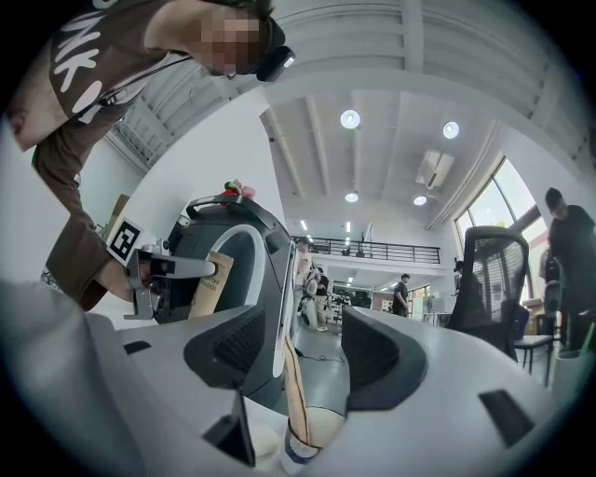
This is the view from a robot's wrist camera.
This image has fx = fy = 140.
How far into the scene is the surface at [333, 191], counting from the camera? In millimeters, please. 7238 mm.
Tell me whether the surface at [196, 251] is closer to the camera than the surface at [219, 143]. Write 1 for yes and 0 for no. 1
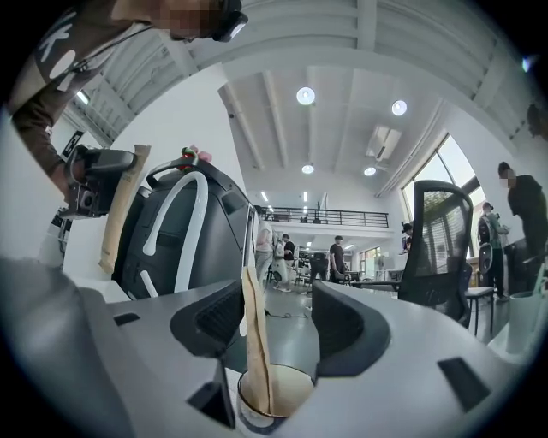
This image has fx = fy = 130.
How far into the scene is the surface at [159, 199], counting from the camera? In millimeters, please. 464 mm.
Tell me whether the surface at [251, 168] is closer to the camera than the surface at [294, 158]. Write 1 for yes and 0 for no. 0
